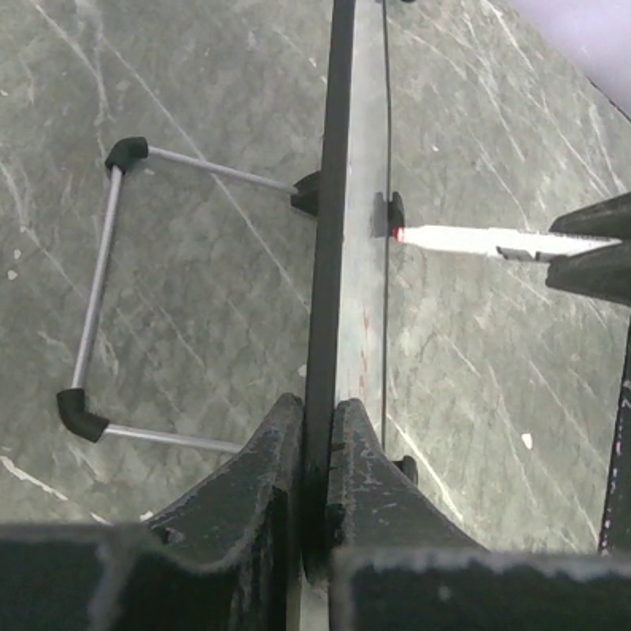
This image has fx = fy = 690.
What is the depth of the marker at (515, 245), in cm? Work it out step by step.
True size ~ 6.2 cm
Opposite edges: (395, 234), (586, 252)
Size in pixels = sqrt((586 - 395)**2 + (252 - 234)**2) = 192 px
Depth = focal length * true size / size in pixels = 690 * 6.2 / 192 = 22.3 cm
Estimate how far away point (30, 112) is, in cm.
32.9
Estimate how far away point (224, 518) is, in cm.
8.3
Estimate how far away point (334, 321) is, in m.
0.141
